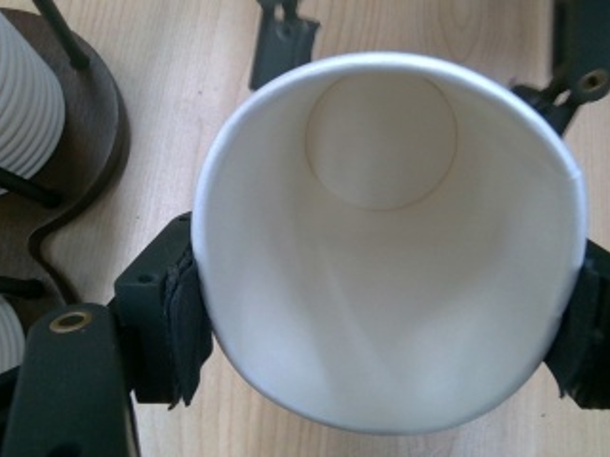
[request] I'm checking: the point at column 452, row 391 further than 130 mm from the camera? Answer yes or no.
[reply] No.
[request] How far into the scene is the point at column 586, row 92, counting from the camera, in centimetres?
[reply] 9.8 cm.
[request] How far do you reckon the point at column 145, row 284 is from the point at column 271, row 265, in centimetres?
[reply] 3.4 cm.
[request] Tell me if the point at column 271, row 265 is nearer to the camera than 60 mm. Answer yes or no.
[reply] No.
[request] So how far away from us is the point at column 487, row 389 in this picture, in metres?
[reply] 0.076 m.
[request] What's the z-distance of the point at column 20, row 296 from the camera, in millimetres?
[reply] 157 mm.
